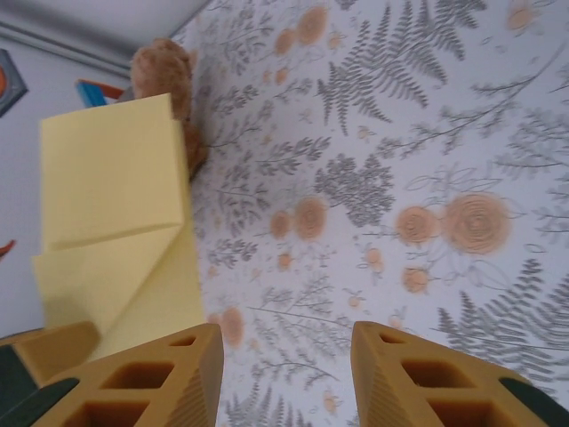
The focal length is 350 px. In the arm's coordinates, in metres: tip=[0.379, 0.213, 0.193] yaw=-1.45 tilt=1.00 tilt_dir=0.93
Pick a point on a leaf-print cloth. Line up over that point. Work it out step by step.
Leaf-print cloth: pixel (382, 182)
Spot straight below the gripper: (507, 299)
Offset right in the image ≈ -0.079 m
Offset up in the image ≈ 0.086 m
Image right, in the arm's axes = (cos(yaw), sin(yaw)) = (cos(-1.45), sin(-1.45)) = (0.121, -0.993)
Image up, in the arm's axes = (-sin(yaw), cos(yaw)) = (0.993, 0.121)
Move = offset right × image right + offset up × image up = -0.079 × (0.121, -0.993) + 0.086 × (0.993, 0.121) = (0.076, 0.089) m
New position = tip + move = (0.379, 0.213) + (0.076, 0.089) = (0.455, 0.302) m
Distance to move = √(0.076² + 0.089²) = 0.117 m
Lined up before moving (within 0.02 m)? 0.117 ≥ 0.02, so no
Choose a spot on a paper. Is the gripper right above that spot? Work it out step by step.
Paper: pixel (116, 267)
Spot straight below the gripper: (507, 299)
Offset right in the image ≈ -0.173 m
Offset up in the image ≈ 0.020 m
Image right, in the arm's axes = (cos(yaw), sin(yaw)) = (cos(-1.45), sin(-1.45)) = (0.121, -0.993)
Image up, in the arm's axes = (-sin(yaw), cos(yaw)) = (0.993, 0.121)
Move = offset right × image right + offset up × image up = -0.173 × (0.121, -0.993) + 0.020 × (0.993, 0.121) = (-0.001, 0.174) m
New position = tip + move = (0.379, 0.213) + (-0.001, 0.174) = (0.378, 0.387) m
Distance to move = √((-0.001)² + 0.174²) = 0.174 m
Lined up (within 0.02 m)? 0.174 ≥ 0.02, so no
